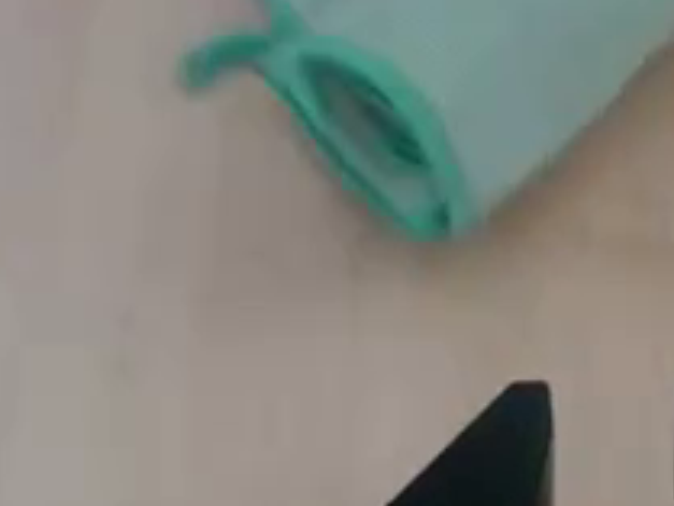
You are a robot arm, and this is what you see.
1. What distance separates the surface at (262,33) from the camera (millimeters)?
About 325 millimeters
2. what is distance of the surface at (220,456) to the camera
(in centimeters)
About 28.6 centimeters
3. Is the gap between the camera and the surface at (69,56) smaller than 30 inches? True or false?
True
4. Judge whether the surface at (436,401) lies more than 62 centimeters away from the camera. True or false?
False
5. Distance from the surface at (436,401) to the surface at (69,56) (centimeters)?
About 15.6 centimeters
